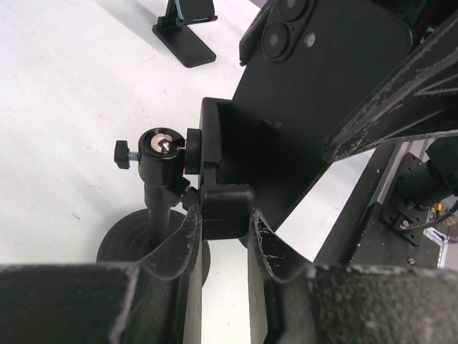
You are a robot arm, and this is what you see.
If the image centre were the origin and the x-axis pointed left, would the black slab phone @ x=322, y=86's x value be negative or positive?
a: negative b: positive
a

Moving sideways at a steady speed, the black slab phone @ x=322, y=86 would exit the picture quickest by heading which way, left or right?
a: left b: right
b

